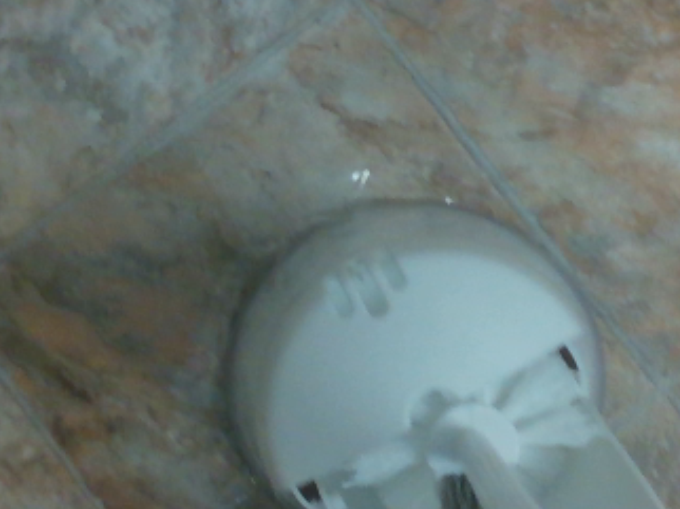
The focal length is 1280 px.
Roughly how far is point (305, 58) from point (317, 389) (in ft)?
0.67

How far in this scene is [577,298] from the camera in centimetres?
47.9

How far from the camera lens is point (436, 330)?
1.010 ft

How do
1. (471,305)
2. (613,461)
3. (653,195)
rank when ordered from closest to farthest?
1. (471,305)
2. (613,461)
3. (653,195)

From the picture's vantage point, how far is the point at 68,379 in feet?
1.59

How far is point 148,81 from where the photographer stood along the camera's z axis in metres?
0.49

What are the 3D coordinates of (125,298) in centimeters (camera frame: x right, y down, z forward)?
(-8.1, 1.7, 48.5)

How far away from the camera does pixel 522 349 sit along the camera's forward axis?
309mm

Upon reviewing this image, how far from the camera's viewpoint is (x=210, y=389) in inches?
18.98

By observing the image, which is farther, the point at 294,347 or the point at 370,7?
the point at 370,7

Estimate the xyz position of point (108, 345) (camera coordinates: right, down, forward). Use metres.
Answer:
(-0.087, 0.034, 0.484)

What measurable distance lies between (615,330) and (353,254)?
6.74 inches

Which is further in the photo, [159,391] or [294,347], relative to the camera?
[159,391]

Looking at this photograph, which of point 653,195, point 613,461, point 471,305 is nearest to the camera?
point 471,305

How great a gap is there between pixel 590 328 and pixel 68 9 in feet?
0.76

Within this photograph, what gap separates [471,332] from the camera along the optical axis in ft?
1.01

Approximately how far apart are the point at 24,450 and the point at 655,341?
23.8cm

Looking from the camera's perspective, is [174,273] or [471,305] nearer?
[471,305]

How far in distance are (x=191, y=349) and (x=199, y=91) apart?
0.321 feet

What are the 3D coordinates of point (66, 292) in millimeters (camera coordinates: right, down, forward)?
(-103, 14, 485)

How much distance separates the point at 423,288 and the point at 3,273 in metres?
0.23

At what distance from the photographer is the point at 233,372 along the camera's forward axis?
18.90 inches

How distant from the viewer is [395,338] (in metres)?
0.31
